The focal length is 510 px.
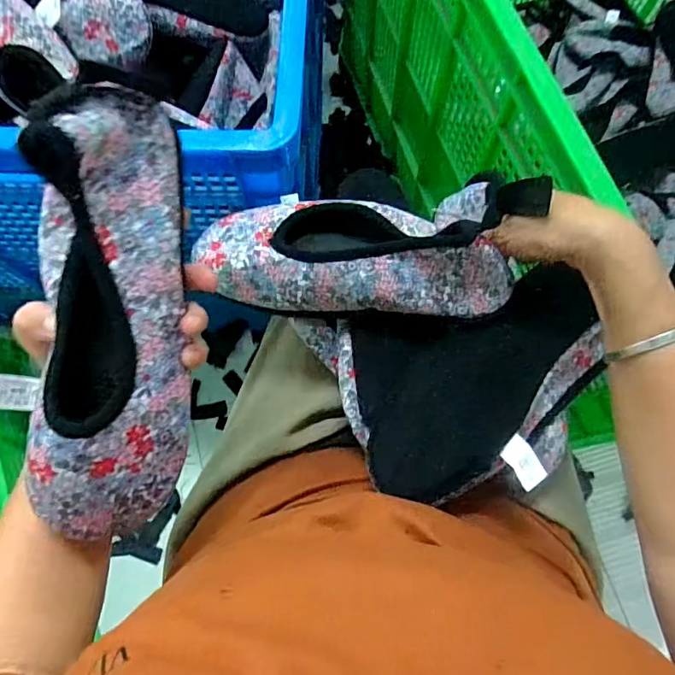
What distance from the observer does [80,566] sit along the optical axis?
1.076 feet

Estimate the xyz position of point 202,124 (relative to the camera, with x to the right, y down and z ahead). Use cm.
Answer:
(-16.3, -25.7, 60.9)

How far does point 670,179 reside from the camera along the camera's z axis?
1.007 metres

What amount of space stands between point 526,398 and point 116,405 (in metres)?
0.271

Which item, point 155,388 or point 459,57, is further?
point 459,57

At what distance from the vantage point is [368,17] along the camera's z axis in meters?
0.957

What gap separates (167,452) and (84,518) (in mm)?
59

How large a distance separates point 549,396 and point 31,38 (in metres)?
0.608

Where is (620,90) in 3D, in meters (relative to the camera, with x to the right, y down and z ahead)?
(0.567, -0.495, 1.014)

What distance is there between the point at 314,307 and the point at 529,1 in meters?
1.322

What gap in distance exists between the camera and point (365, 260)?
388 mm

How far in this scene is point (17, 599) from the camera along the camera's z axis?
309 millimetres

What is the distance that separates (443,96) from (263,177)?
14.12 inches

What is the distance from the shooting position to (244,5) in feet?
2.205

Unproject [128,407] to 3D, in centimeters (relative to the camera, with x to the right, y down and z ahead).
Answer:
(-11.8, 4.0, 28.7)

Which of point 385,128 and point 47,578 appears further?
point 385,128

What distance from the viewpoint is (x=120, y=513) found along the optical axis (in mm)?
308

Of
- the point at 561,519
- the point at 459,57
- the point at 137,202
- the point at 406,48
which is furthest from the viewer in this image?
the point at 406,48

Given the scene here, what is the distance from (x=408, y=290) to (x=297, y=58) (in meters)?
0.280

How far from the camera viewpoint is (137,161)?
0.909ft

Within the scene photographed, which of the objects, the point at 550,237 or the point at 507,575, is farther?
the point at 550,237

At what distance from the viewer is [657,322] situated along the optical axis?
1.011 feet

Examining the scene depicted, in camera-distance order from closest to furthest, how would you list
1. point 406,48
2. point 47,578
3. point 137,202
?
point 137,202, point 47,578, point 406,48
